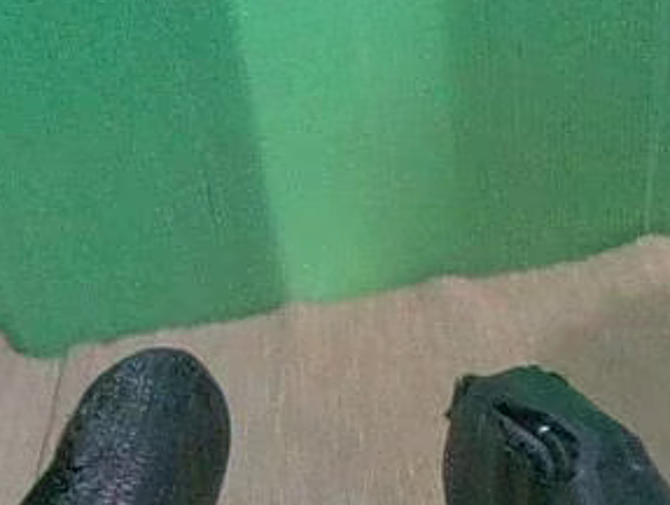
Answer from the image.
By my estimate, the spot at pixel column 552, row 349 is 37 cm from the camera.
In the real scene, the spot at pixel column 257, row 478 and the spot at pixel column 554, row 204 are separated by 18 cm, point to point.
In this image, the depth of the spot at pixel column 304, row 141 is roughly 40 cm.
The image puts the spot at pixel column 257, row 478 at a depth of 33 cm.
